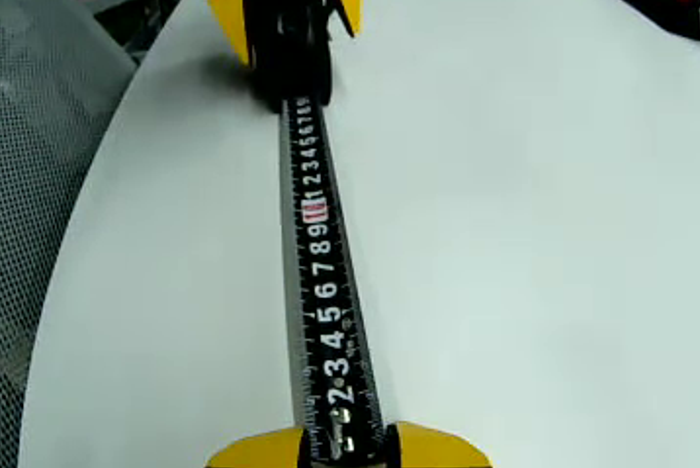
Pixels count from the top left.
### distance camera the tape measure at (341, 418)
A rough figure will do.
About 5 inches.

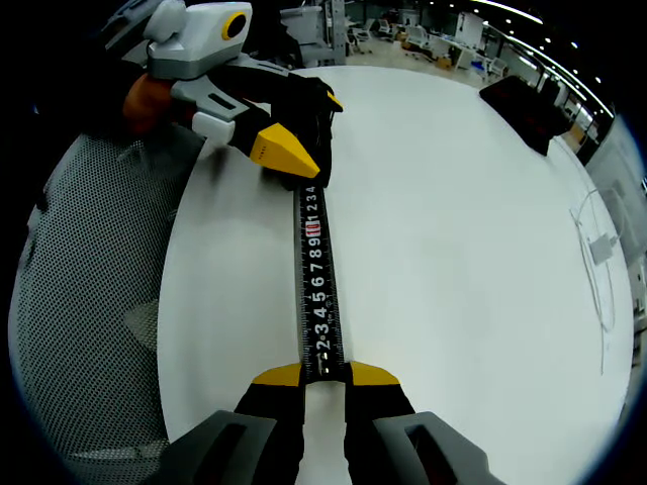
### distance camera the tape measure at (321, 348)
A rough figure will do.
About 4 inches.

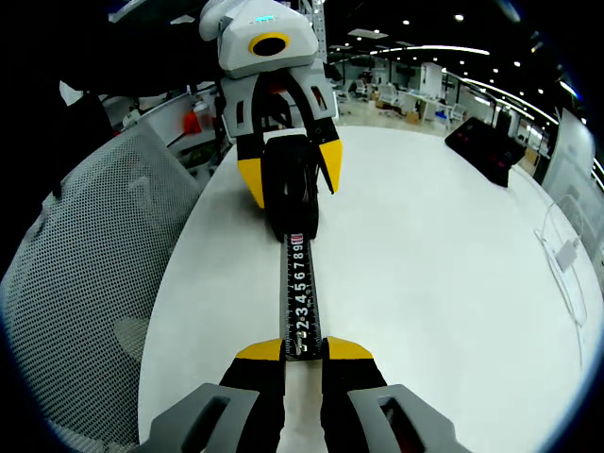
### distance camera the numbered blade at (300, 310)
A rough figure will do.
About 5 inches.

